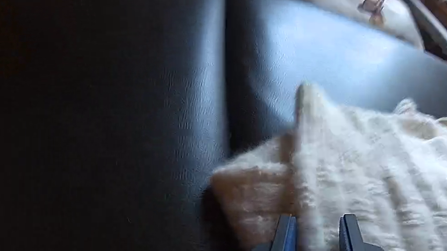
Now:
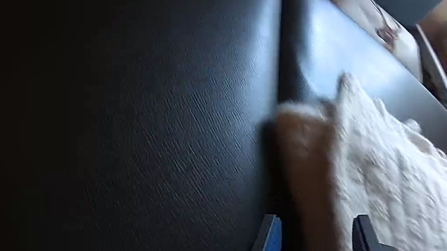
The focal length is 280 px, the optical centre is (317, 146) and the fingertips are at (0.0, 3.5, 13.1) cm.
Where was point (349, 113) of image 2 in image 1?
[311, 143]
